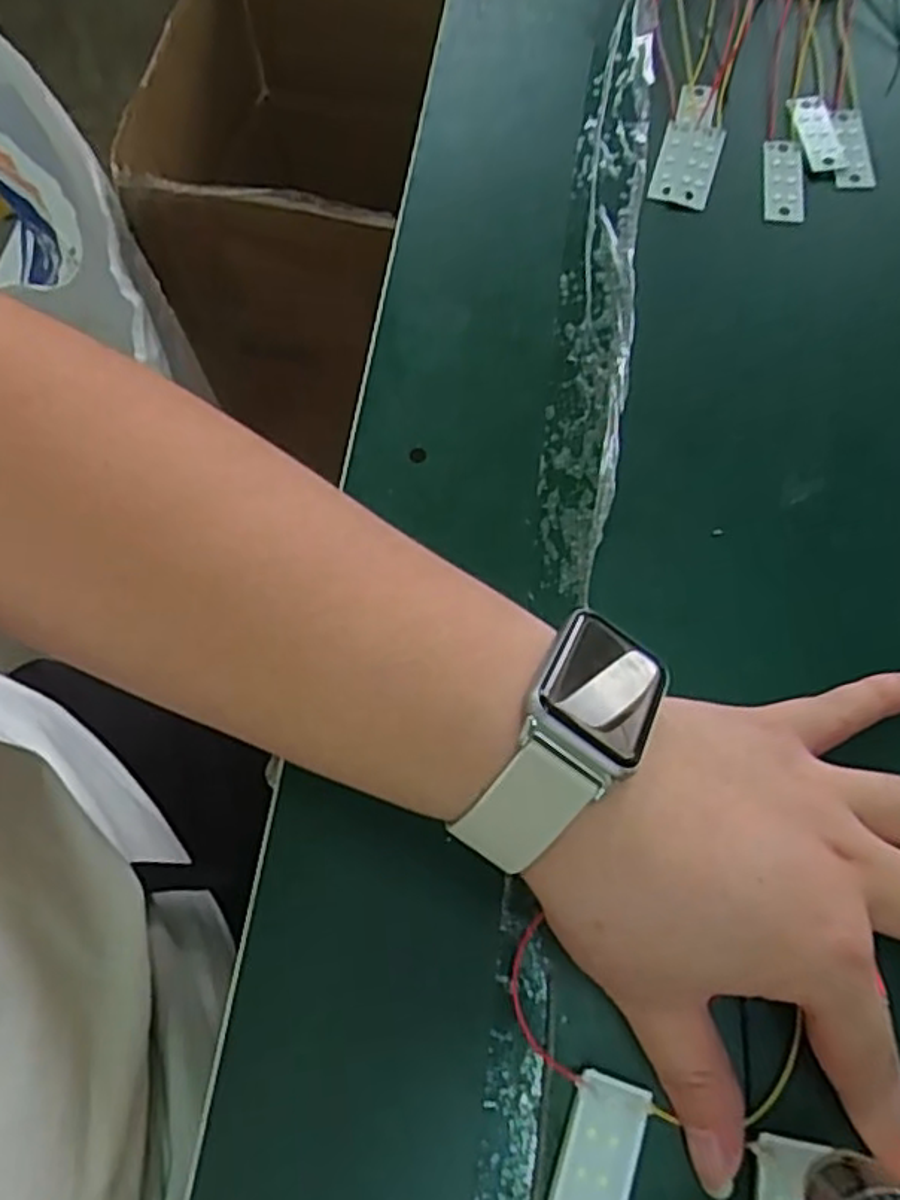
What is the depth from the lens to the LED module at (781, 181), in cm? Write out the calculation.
Edge pixels: (783, 139), (783, 223)
True size across the view ≈ 3.7 cm
Size in the image = 223 - 139 = 84 px
Focal length ≈ 860 px
Distance from the camera = focal length * true size / size in the image = 860 * 3.7 / 84 = 37.9 cm
